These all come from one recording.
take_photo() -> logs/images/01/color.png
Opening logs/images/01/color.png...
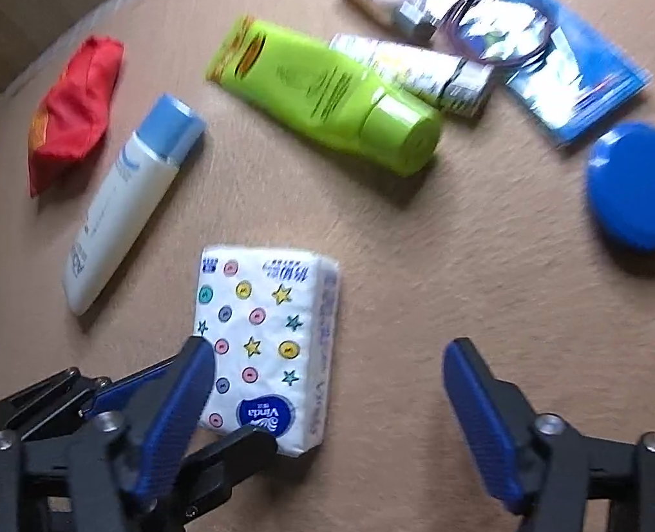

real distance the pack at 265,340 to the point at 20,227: 334 mm
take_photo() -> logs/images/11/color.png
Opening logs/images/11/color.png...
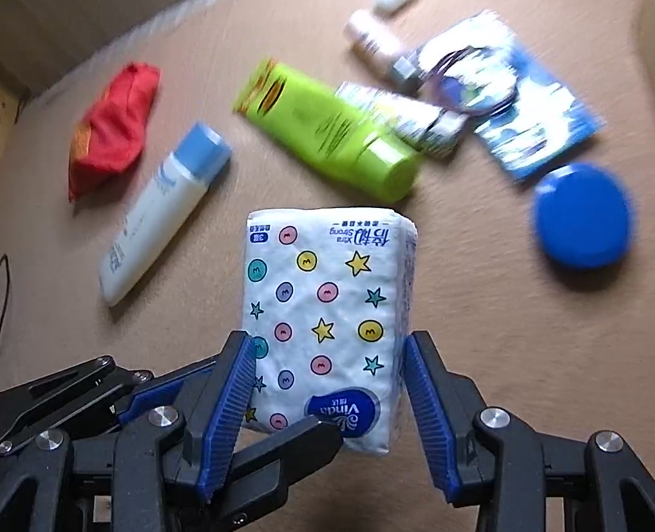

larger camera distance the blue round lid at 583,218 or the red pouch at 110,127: the red pouch
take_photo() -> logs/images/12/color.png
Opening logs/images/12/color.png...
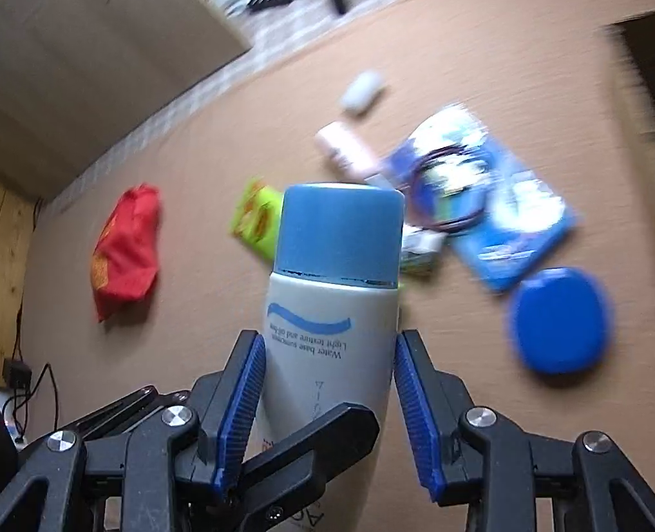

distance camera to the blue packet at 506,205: 194 mm
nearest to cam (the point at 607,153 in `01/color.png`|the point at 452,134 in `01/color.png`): the point at 607,153 in `01/color.png`
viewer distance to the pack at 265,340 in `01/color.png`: 143 mm
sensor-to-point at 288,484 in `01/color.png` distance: 156 mm
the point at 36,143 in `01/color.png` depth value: 235 mm
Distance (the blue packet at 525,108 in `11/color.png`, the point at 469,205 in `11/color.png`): 62 mm
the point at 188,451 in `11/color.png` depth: 70 mm
